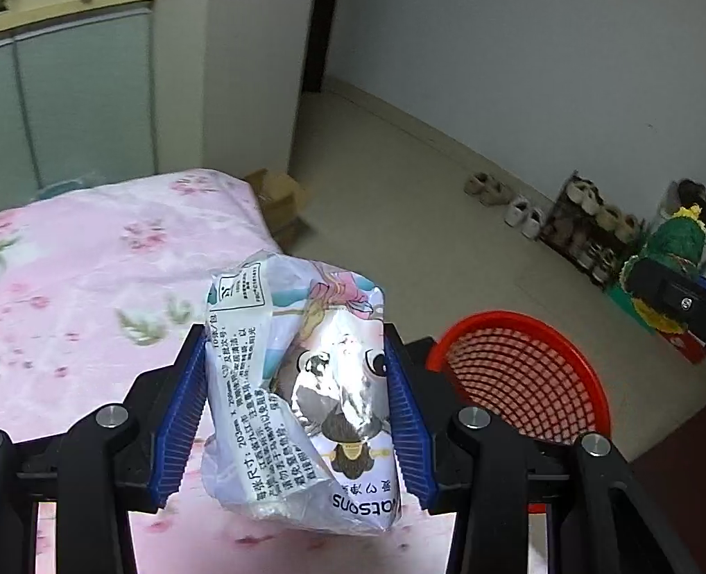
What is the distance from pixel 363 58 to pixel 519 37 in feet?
3.098

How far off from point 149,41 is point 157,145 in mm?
339

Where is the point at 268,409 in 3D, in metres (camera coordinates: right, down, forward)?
(-0.019, 0.029, 0.095)

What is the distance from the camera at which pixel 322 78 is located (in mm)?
2356

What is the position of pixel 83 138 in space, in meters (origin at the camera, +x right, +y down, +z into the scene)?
(-0.736, -0.397, 0.954)

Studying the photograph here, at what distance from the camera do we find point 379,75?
85.19 inches

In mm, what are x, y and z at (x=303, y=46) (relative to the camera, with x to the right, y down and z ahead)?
(-117, -635, 1001)

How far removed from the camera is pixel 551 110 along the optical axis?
1652mm

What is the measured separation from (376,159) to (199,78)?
3.777 feet

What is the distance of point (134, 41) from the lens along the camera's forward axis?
0.879 metres

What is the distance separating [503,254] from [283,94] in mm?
1047

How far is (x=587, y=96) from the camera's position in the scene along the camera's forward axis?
151.0 cm

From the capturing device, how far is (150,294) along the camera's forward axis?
0.320m

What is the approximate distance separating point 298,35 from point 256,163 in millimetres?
391

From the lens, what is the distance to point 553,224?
1711 mm

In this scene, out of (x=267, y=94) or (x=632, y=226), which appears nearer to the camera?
(x=267, y=94)

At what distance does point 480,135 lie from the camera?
196.9cm

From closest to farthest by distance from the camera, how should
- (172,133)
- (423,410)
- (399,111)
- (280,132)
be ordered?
(423,410)
(172,133)
(280,132)
(399,111)

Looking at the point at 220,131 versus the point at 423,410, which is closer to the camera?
the point at 423,410

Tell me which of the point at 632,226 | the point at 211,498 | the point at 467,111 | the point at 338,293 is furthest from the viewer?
the point at 467,111

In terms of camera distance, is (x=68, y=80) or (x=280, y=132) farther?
(x=280, y=132)

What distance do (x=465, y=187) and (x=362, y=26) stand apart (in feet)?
3.535

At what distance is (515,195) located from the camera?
6.149 ft
